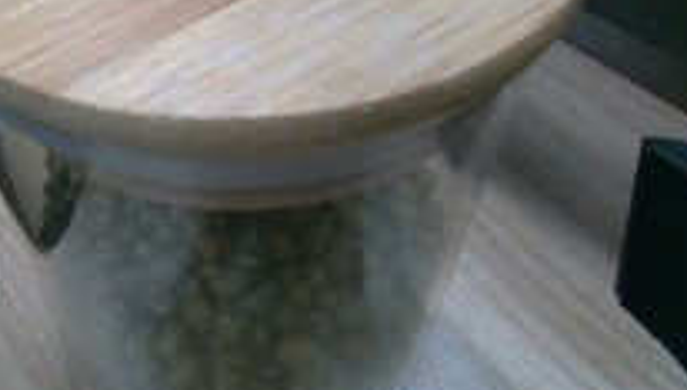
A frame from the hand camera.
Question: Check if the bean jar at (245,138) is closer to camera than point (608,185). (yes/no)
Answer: Yes.

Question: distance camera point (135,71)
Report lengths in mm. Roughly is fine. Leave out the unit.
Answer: 63

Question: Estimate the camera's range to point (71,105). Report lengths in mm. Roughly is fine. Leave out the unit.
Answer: 61

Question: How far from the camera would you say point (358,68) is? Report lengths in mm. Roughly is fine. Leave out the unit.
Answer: 65

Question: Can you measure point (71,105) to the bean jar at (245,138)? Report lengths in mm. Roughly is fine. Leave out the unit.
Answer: 16

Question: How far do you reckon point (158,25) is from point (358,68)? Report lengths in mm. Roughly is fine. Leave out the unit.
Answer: 20

